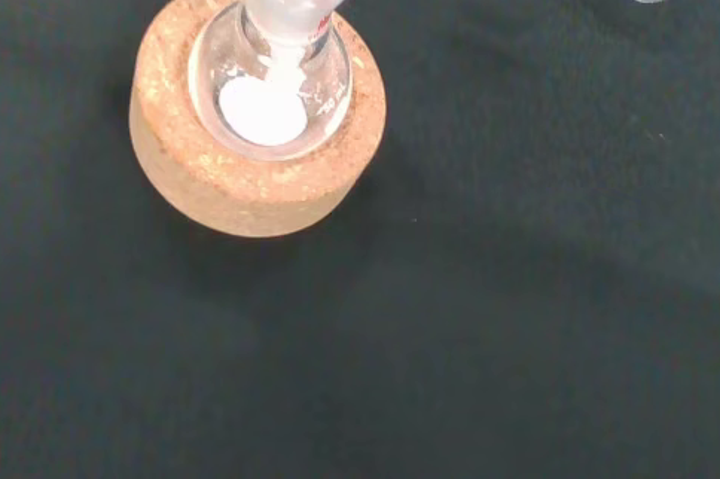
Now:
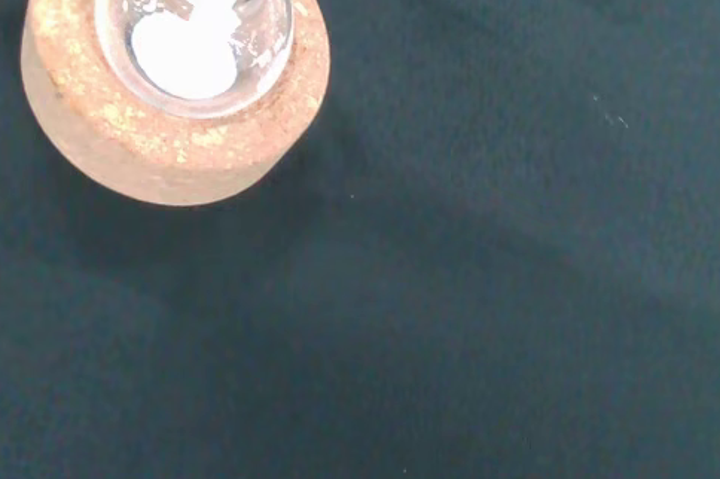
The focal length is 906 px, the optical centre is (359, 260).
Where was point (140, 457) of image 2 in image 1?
[245, 450]
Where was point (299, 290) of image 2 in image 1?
[373, 304]
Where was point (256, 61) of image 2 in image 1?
[322, 109]
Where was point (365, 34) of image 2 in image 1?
[417, 79]
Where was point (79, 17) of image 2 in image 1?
[175, 85]
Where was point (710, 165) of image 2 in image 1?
out of view
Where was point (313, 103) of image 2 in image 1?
[373, 140]
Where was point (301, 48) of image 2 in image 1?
[360, 94]
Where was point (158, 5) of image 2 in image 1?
[239, 70]
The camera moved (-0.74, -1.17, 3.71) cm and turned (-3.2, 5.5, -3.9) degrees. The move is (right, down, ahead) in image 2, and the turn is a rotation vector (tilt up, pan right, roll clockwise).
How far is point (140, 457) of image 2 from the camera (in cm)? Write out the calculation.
Same point in image 1: (245, 450)
Lens distortion: small
With the camera's turn undone = (245, 450) rotated by (3.2, -5.5, 3.9) degrees = (146, 389)
Shift in y = 389 - 457 = -68 px
Pixels from centre = 389 - 260 = 129 px
Depth = (focal length * move down - pixels from centre * move ahead) / shift = (906 * (-1.17) - 129 * 3.71) / (-68) = (-1060.02 - 478.59) / (-68) = -1538.61 / (-68) = 22.6 cm
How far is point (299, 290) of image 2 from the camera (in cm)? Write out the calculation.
Same point in image 1: (373, 304)
Lens distortion: small
With the camera's turn undone = (373, 304) rotated by (3.2, -5.5, 3.9) degrees = (285, 251)
Shift in y = 251 - 290 = -39 px
Pixels from centre = 251 - 260 = -9 px
Depth = (focal length * move down - pixels from centre * move ahead) / shift = (906 * (-1.17) - (-9) * 3.71) / (-39) = (-1060.02 - (-33.39)) / (-39) = -1026.63 / (-39) = 26.3 cm
